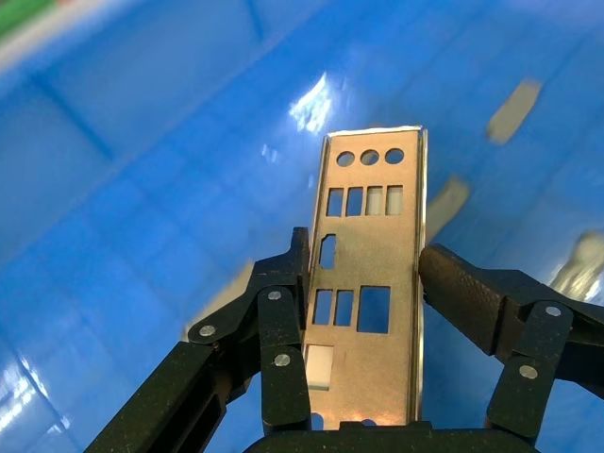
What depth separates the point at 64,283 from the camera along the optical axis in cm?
23.7

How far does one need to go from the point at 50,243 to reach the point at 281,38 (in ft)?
0.659

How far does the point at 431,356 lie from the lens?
7.11 inches

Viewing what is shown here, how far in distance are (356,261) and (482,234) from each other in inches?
3.15

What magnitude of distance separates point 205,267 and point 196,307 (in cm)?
2.2

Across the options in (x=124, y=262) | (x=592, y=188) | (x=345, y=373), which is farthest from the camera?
(x=124, y=262)

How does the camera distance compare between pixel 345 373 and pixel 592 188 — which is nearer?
pixel 345 373

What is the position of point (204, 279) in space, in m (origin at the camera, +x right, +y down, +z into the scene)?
(-0.051, 0.028, 0.220)

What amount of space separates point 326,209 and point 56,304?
163 mm

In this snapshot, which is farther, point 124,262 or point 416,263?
point 124,262

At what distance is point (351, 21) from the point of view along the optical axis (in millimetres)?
294

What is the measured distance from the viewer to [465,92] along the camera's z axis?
24.7cm

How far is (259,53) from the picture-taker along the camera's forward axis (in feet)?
0.948

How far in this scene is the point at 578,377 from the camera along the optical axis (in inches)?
4.06

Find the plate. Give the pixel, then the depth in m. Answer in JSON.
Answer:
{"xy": [368, 283], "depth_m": 0.155}

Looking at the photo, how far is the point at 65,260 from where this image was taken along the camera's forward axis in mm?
244

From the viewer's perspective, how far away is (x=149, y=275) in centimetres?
22.8

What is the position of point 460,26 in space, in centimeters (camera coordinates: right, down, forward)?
(10.8, -13.6, 27.3)
